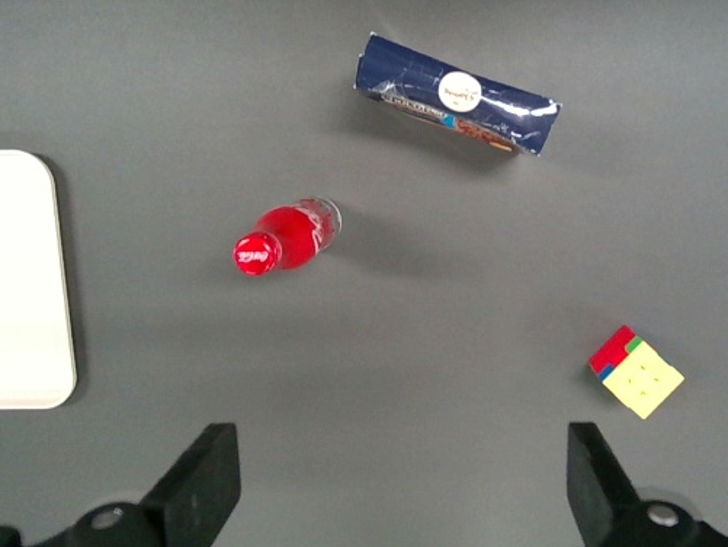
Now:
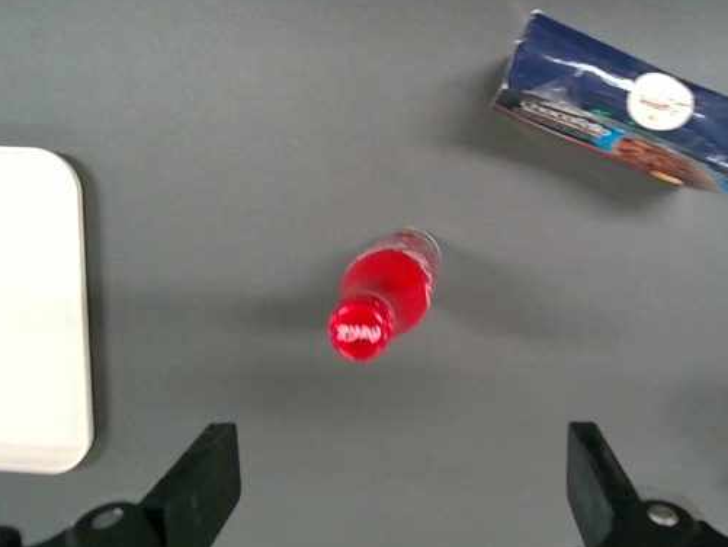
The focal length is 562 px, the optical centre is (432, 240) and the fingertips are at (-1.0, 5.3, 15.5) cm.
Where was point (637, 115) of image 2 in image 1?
[445, 102]
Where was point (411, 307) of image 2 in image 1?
[300, 246]
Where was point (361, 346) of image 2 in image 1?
[254, 264]
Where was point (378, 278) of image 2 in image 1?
[274, 225]
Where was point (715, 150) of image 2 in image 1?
[500, 123]
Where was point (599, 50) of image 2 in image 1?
[416, 58]
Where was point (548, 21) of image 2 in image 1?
[381, 39]
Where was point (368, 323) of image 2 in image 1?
[260, 251]
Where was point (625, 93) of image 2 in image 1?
[435, 87]
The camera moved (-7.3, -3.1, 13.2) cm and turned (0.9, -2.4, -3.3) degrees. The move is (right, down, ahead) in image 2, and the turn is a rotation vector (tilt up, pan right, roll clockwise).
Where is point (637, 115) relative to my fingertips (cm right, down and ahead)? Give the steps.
In image 1: (445, 102)
Lens distortion: small
Without the rotation = (445, 102) rotated by (-0.9, 2.4, 3.3) degrees = (476, 113)
Shift in x = 476 - 637 = -161 px
Pixels from centre = 476 - 432 = 44 px
Depth = (focal length * move right - pixels from centre * move ahead) / shift = (562 * (-7.3) - 44 * 13.2) / (-161) = (-4102.6 - 580.8) / (-161) = -4683.4 / (-161) = 29.1 cm
Right of the camera = (x - centre x) * depth / focal length = (637 - 432) * 29.1 / 562 = 10.6 cm
Down from the camera = (y - centre y) * depth / focal length = (115 - 240) * 29.1 / 562 = -6.5 cm
Offset = (right, down, depth) - fingertips = (10.6, -6.5, 29.1) - (-1.0, 5.3, 15.5) = (11.6, -11.8, 13.6) cm
If I closed now, would that point be between the fingertips? no
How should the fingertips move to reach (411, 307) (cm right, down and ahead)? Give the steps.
In image 1: (300, 246)
Lens distortion: small
Without the rotation = (300, 246) rotated by (-0.9, 2.4, 3.3) degrees = (324, 248)
Shift in x = 324 - 411 = -87 px
Pixels from centre = 324 - 432 = -108 px
Depth = (focal length * move right - pixels from centre * move ahead) / shift = (562 * (-7.3) - (-108) * 13.2) / (-87) = (-4102.6 - (-1425.6)) / (-87) = -2677 / (-87) = 30.8 cm
Right of the camera = (x - centre x) * depth / focal length = (411 - 432) * 30.8 / 562 = -1.2 cm
Down from the camera = (y - centre y) * depth / focal length = (307 - 240) * 30.8 / 562 = 3.7 cm
Offset = (right, down, depth) - fingertips = (-1.2, 3.7, 30.8) - (-1.0, 5.3, 15.5) = (-0.2, -1.6, 15.3) cm
If I closed now, would that point be between the fingertips? no
